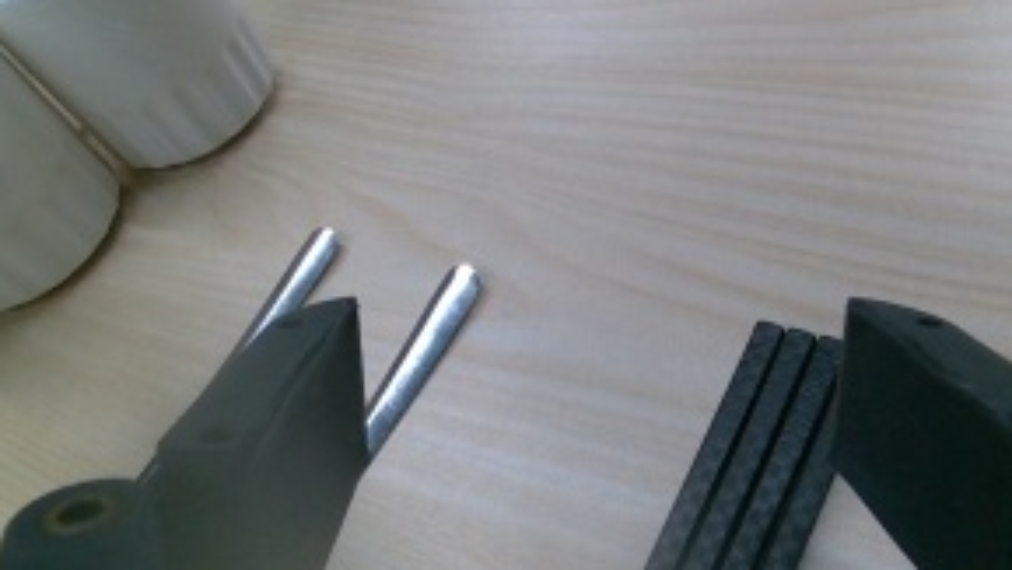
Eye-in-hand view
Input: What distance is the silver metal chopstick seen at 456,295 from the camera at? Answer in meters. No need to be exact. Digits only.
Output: 0.19
